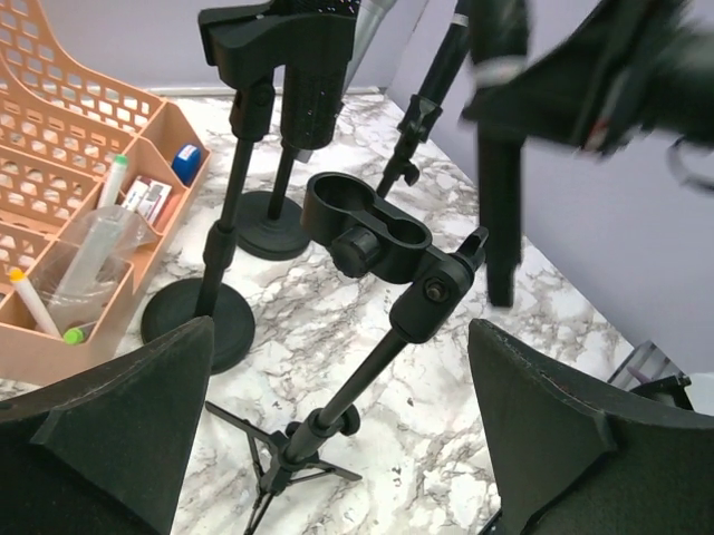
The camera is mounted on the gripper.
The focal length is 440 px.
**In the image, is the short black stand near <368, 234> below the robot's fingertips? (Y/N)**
N

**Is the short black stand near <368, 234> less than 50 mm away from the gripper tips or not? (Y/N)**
Y

